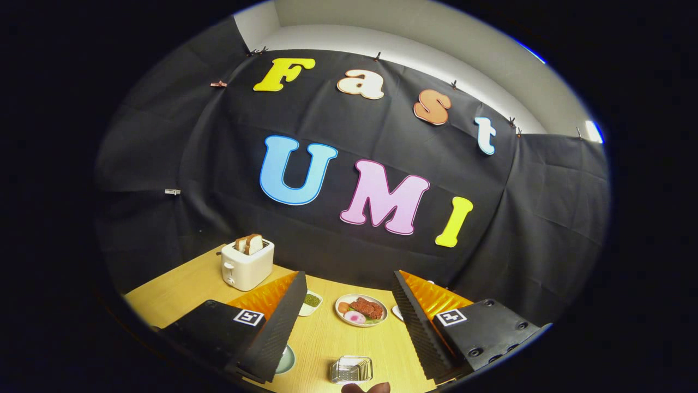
farther of pixel [487, 212] and pixel [452, 300]: pixel [487, 212]
camera-to-pixel [407, 171] distance (mm): 743
greater camera distance (pixel [221, 296], pixel [288, 164]): pixel [288, 164]
range to pixel [459, 232] (mm): 805
pixel [308, 159] camera range (mm): 715
pixel [452, 300] distance from pixel [288, 164] (mm): 764
